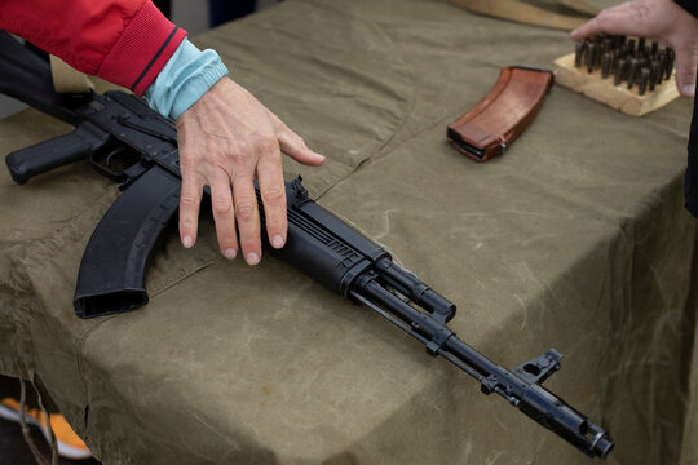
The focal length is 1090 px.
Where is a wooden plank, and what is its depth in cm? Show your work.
Position in the image: (613, 91)
Opposite edges: (555, 72), (670, 101)
Span in the image = √((670 − 555)² + (101 − 72)²) = 119 px
True span ≈ 15.9 cm
Depth = focal length × true span / span in the image = 1090 × 15.9 / 119 = 145.6 cm
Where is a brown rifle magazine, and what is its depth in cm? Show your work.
Position in the image: (500, 113)
Opposite edges: (460, 151), (548, 70)
Span in the image = √((548 − 460)² + (151 − 70)²) = 120 px
True span ≈ 15.5 cm
Depth = focal length × true span / span in the image = 1090 × 15.5 / 120 = 140.8 cm
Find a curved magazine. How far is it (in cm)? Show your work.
Position in the image: (126, 246)
Opposite edges: (89, 317), (164, 169)
Span in the image = √((164 − 89)² + (317 − 169)²) = 166 px
True span ≈ 18.1 cm
Depth = focal length × true span / span in the image = 1090 × 18.1 / 166 = 118.8 cm
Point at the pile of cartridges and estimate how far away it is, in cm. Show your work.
Position in the image: (626, 61)
Opposite edges: (575, 51), (672, 70)
Span in the image = √((672 − 575)² + (70 − 51)²) = 99 px
True span ≈ 13.5 cm
Depth = focal length × true span / span in the image = 1090 × 13.5 / 99 = 148.6 cm
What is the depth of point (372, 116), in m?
1.43
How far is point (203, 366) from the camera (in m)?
1.08
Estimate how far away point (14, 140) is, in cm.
140.3
